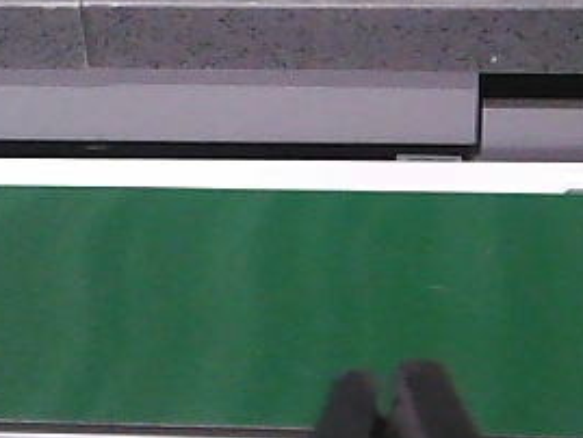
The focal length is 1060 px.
Is the camera closer to pixel [488, 341] than to pixel [120, 246]? Return a boolean.
true

how far away is pixel [76, 256] from the camera in this shot
A rough figure will do. Don't use digits.
forty centimetres

Depth estimate for pixel [222, 315], please. A rough figure will do. Don't use digits.
thirty-six centimetres

How far is pixel [76, 256] to pixel [488, 341]? A rough figure will do. Don't use digits.
sixteen centimetres

Is the separation between pixel [471, 389] and the camera under 15 centimetres? Return a boolean.
false

I want to know how far pixel [222, 315] is from pixel [471, 389]. A rough figure will do. Don't use digits.
nine centimetres

What's the distance from my viewpoint to pixel [560, 194]? A rough figure will do. Don't use digits.
forty-two centimetres

How much distance separates the camera from pixel [566, 217]? A rough figure will do. Don't use digits.
forty centimetres

